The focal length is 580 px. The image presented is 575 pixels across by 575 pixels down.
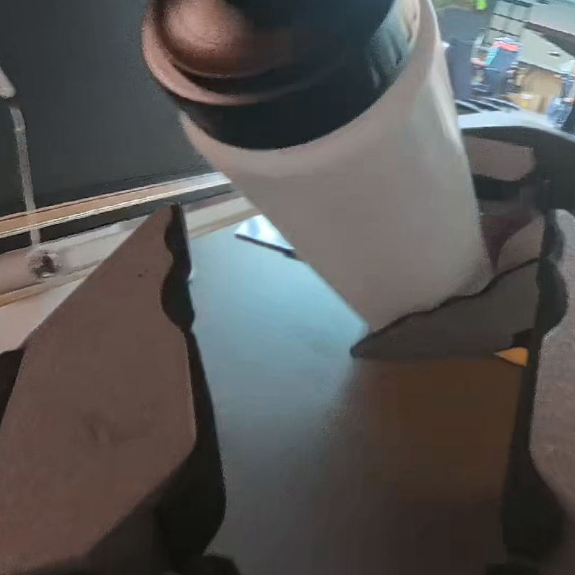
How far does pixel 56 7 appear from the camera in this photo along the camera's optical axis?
11.59 inches

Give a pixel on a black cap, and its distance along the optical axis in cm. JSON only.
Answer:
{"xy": [274, 7], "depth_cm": 10.2}

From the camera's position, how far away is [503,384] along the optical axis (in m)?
0.422

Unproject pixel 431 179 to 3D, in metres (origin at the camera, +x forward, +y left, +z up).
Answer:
(0.158, -0.041, 0.031)

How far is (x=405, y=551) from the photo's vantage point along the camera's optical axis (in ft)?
0.903

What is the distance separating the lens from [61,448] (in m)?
0.079

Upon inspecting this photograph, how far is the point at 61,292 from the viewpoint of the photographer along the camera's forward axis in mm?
402

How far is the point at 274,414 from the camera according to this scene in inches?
13.55

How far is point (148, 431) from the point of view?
3.13 inches

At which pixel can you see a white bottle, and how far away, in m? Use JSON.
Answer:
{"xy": [349, 180], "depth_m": 0.140}

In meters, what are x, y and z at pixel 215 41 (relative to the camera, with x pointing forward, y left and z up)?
(0.105, 0.012, 0.045)

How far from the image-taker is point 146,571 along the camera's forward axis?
71mm
